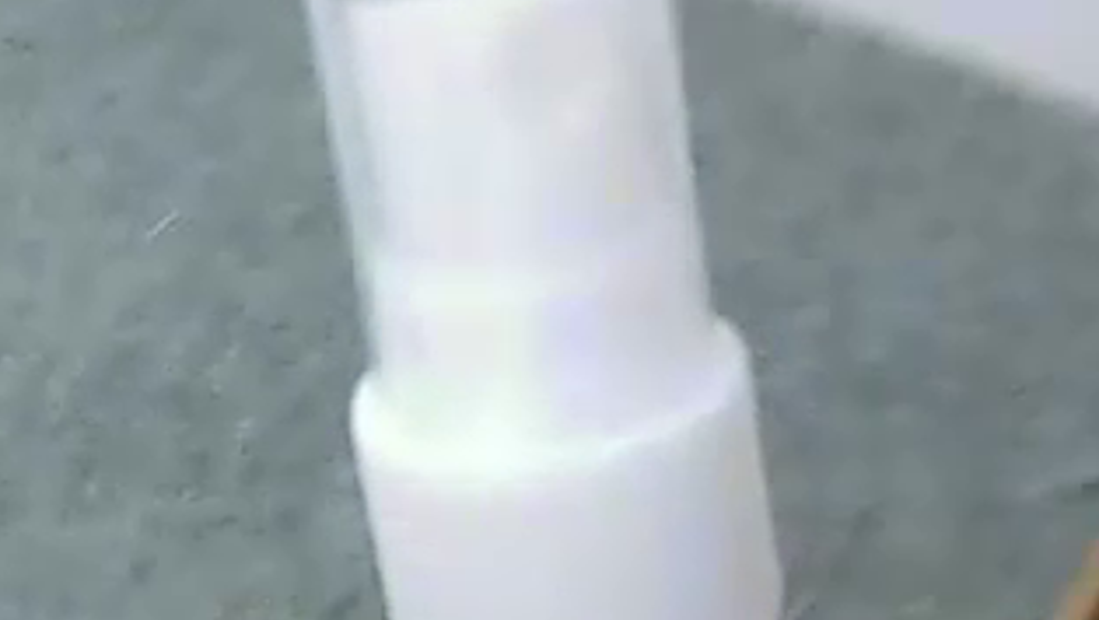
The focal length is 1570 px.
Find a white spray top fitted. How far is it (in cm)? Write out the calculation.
Position in the image: (558, 443)
Edges: (367, 340), (703, 290)
Span in the image = √((703 − 367)² + (340 − 290)²) = 340 px
Real span ≈ 2.1 cm
Depth = focal length × real span / span in the image = 1570 × 2.1 / 340 = 9.7 cm
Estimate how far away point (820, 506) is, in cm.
44.6
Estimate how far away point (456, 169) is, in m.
0.09
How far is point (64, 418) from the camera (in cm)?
44.1
